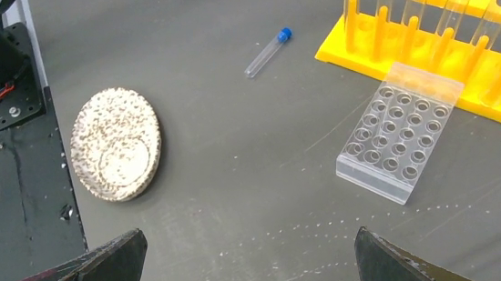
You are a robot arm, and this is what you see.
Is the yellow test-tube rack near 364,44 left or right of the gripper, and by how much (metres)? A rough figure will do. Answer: Probably 0.13 m right.
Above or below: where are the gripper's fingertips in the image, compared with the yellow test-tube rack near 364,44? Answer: In the image, the gripper's fingertips are below the yellow test-tube rack near 364,44.
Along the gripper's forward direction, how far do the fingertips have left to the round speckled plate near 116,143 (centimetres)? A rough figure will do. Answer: Something like 25 cm.
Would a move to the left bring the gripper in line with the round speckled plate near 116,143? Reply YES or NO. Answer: YES
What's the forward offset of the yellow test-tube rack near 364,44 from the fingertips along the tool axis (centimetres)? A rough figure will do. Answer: Estimated 33 cm.
